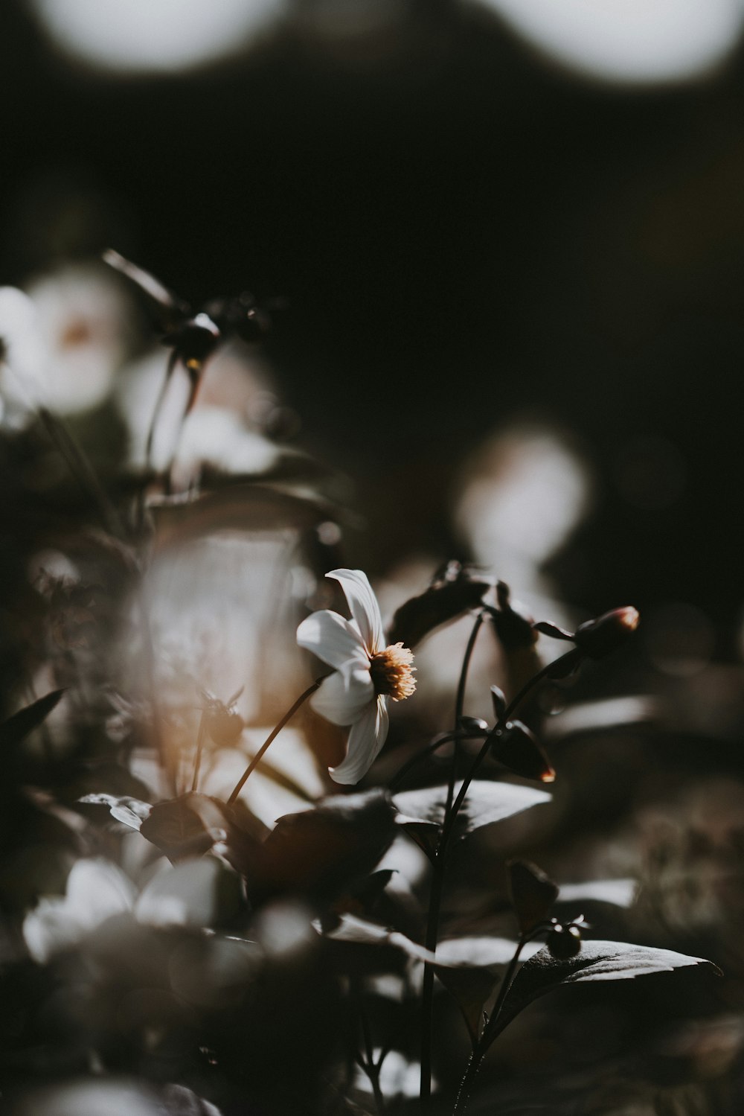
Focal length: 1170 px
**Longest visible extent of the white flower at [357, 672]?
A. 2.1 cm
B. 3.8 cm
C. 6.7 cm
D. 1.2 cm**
C. 6.7 cm

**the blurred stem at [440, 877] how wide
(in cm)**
0.3 cm

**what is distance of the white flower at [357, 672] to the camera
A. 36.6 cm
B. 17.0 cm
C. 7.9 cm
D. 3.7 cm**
A. 36.6 cm

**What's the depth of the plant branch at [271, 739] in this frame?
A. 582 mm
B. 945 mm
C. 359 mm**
C. 359 mm

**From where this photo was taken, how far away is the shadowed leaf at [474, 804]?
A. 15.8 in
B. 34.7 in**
A. 15.8 in

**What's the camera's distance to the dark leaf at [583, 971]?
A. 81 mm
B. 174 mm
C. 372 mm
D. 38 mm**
C. 372 mm

